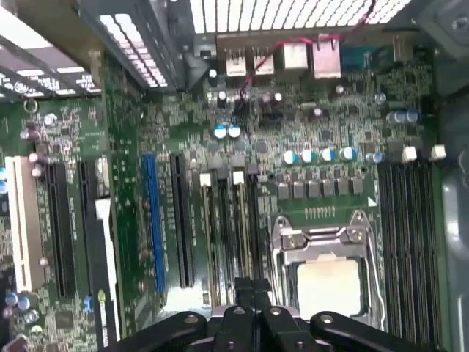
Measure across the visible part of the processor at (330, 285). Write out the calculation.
Physical size ≈ 4.4 cm
Endpoints: (297, 288), (359, 283)
Size in pixels = √((359 − 297)² + (288 − 283)²) = 62 px
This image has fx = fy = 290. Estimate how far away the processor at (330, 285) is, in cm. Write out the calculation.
Distance = focal length × physical size ÷ size in pixels = 290 × 4.4 ÷ 62 = 20.6 cm
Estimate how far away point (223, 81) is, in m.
0.199
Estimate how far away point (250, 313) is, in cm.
11.6
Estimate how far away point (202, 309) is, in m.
0.201
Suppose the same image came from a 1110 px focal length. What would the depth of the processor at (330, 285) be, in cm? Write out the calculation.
Distance = focal length × physical size ÷ size in pixels = 1110 × 4.4 ÷ 62 = 78.8 cm
